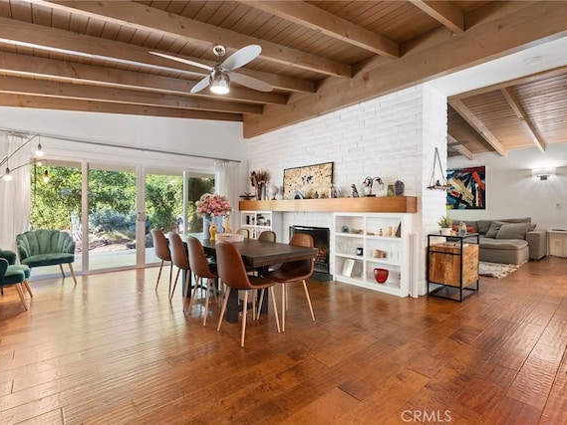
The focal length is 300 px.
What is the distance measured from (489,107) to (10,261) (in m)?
7.64

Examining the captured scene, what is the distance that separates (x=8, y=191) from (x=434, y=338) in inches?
227

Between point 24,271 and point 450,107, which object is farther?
point 450,107

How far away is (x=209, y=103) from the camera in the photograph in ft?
18.1

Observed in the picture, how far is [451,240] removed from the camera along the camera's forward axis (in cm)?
406

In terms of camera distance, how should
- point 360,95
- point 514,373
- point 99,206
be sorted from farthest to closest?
point 99,206 → point 360,95 → point 514,373

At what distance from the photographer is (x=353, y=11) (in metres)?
2.95

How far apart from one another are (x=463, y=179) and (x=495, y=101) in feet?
13.6

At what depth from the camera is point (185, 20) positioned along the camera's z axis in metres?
2.92

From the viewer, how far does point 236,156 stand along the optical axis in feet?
22.0

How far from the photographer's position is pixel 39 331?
2.74 meters

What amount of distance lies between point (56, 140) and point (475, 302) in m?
6.44

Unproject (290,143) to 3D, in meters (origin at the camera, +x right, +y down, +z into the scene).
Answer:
(0.13, -1.34, 5.87)

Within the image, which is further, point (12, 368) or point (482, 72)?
point (482, 72)

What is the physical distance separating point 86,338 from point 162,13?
9.96 feet

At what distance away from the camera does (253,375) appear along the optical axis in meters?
2.07

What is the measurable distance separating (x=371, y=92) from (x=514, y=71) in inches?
61.9

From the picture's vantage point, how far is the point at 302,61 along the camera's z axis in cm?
369

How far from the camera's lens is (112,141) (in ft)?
17.1

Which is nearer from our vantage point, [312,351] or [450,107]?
[312,351]

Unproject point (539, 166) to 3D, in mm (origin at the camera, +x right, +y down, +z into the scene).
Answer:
(6292, -1129, 7564)

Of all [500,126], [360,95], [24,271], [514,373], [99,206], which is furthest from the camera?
[500,126]

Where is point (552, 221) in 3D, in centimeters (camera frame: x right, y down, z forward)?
(645, 21, 739)
